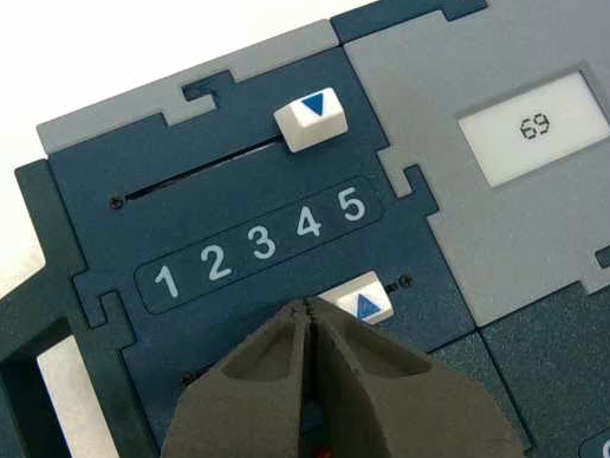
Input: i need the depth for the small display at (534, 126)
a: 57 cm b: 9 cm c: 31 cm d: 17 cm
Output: d
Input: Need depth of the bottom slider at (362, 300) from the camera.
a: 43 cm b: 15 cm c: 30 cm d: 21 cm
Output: b
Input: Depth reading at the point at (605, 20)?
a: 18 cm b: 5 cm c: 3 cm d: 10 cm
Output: a
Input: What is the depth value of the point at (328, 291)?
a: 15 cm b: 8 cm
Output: a
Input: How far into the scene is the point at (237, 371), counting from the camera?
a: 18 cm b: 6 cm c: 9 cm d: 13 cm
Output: c
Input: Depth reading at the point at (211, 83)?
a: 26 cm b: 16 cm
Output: b
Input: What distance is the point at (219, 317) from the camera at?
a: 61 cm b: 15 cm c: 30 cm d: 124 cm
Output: b
